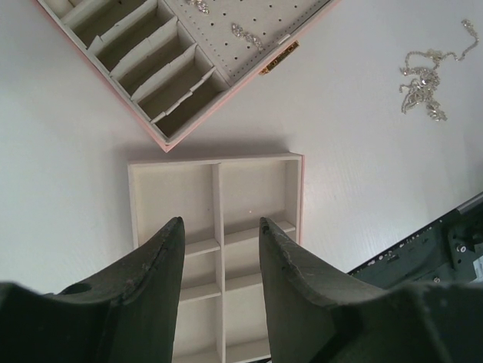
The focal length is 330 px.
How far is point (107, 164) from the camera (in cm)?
30.0
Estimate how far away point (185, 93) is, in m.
0.239
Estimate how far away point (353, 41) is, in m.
0.348
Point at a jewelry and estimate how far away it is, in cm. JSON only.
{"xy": [237, 30], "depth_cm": 23.6}
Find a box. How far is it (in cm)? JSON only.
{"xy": [167, 53], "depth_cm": 24.0}
